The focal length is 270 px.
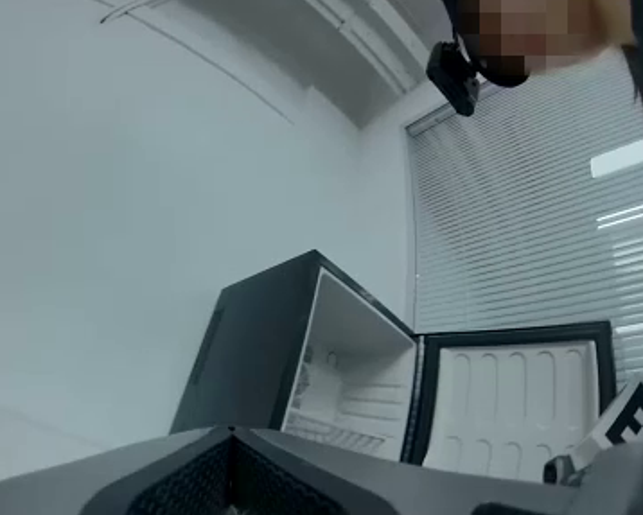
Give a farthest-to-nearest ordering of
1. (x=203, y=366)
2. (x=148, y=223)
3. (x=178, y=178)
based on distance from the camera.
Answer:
(x=178, y=178) → (x=148, y=223) → (x=203, y=366)

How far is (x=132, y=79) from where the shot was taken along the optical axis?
0.696 metres

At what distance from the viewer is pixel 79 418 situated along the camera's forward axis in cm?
34.7

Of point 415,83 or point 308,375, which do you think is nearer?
point 308,375

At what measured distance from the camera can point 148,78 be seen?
0.746 m

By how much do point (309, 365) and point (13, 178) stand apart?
2.936 feet

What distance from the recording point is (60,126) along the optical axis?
48.4cm

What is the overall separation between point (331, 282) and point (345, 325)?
0.569 feet

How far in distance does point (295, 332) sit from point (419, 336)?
41.6 cm

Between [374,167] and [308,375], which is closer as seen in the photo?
[308,375]

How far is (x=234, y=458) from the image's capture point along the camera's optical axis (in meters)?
0.083

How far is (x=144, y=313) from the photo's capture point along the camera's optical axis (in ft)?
1.731

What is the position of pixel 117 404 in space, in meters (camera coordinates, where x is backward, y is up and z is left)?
(-0.415, -0.320, 0.421)

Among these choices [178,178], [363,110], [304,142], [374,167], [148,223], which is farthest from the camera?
[363,110]

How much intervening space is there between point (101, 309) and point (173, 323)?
0.178m

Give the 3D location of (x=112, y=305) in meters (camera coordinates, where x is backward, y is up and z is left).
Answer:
(-0.477, -0.101, 0.460)

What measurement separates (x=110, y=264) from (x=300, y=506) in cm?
65.5

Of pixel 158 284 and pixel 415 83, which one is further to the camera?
pixel 415 83

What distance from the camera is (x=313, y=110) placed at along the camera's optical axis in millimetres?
1420

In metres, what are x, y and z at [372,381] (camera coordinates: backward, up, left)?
(-0.689, -0.316, -0.146)

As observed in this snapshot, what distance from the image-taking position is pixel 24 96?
16.40 inches

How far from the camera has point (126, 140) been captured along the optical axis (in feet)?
2.042

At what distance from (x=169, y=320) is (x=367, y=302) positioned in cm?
45.6
